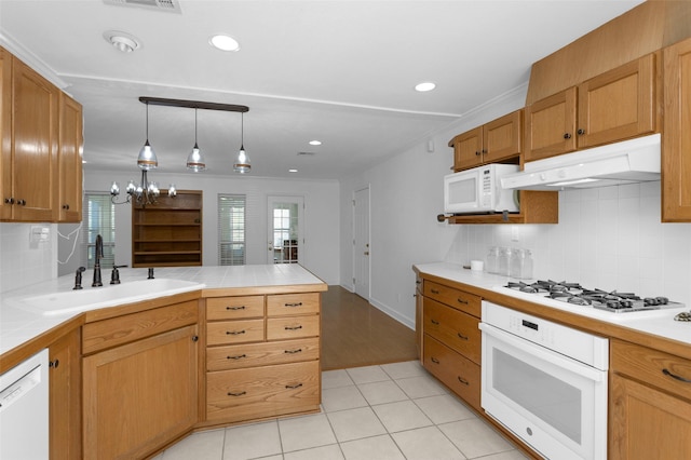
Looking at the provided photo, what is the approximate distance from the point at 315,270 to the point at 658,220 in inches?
251

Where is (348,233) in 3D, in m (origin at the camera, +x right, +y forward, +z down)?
(0.06, 7.22, 0.08)

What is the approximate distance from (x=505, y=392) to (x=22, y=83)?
3.09m

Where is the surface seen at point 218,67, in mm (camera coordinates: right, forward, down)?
(-854, 2332, -1094)

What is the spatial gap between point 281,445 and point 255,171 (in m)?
5.16

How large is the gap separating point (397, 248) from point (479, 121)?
2.17 m

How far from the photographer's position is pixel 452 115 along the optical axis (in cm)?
332

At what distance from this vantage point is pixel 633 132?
5.39 ft

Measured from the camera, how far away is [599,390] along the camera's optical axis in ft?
5.00

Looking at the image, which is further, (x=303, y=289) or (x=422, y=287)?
(x=422, y=287)

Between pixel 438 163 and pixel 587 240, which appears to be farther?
pixel 438 163

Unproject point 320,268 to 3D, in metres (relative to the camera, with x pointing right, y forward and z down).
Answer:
(-0.57, 7.72, 0.85)

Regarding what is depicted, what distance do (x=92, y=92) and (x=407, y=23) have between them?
2.55m

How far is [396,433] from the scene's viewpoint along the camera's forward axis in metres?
2.26

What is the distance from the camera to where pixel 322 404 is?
263 centimetres

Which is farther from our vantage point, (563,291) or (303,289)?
(303,289)

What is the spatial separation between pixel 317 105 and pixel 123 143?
297 centimetres

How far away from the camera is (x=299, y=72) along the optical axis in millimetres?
2418

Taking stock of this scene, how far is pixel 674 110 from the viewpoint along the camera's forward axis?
57.9 inches

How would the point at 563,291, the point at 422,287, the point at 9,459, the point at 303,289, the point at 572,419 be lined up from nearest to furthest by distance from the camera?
the point at 9,459
the point at 572,419
the point at 563,291
the point at 303,289
the point at 422,287

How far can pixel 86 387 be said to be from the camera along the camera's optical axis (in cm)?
167

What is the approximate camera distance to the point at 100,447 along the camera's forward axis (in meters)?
1.72

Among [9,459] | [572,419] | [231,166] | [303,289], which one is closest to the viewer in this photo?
[9,459]
